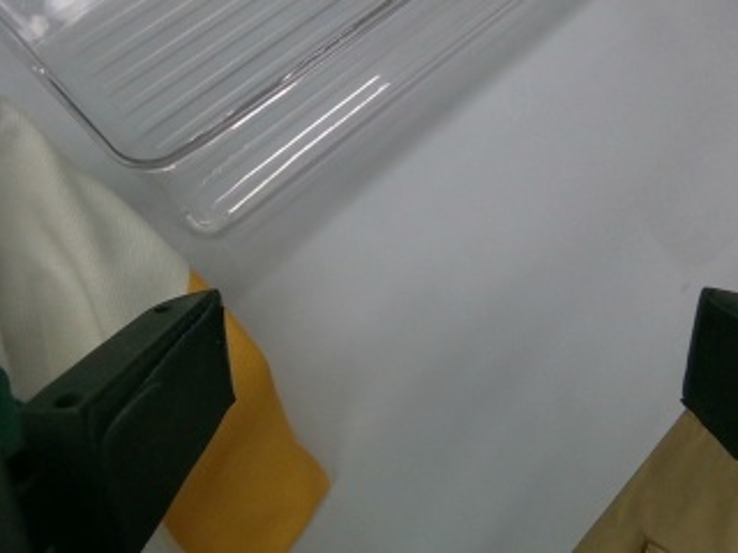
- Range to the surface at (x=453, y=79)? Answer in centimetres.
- 22.0 cm.
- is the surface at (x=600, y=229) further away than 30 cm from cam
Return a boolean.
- False
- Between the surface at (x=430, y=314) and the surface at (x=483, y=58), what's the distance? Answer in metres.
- 0.119 m.
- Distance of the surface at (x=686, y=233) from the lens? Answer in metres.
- 0.225 m.
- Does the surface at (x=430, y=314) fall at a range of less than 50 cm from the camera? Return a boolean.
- True
